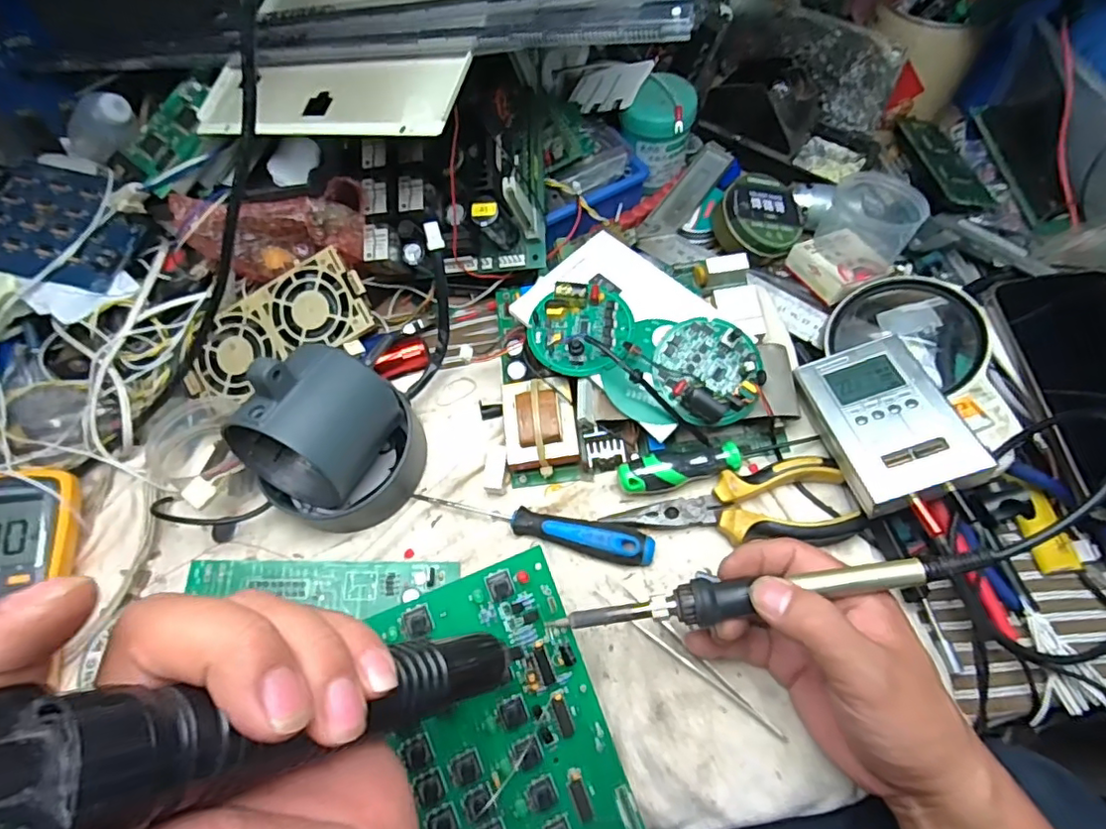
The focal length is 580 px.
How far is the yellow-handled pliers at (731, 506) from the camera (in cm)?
36.6
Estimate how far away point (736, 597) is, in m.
0.280
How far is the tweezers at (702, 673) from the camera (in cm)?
34.1
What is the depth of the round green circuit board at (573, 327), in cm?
38.5
